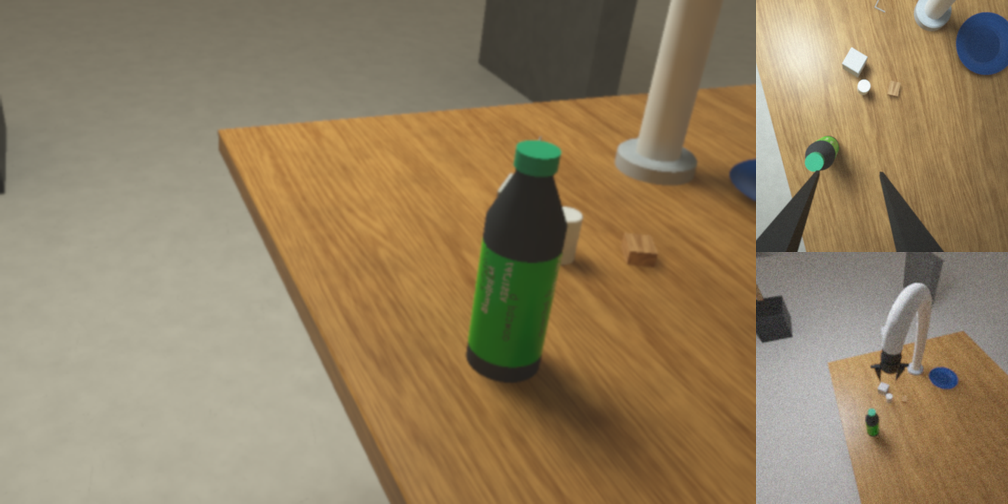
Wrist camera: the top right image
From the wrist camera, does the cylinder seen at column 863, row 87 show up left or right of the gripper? right
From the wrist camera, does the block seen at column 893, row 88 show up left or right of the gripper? right
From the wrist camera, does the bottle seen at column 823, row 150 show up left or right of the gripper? left
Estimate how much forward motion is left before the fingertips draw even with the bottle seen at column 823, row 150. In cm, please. 17
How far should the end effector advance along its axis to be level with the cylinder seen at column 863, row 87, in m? 0.30
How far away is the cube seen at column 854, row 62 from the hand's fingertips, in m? 0.33
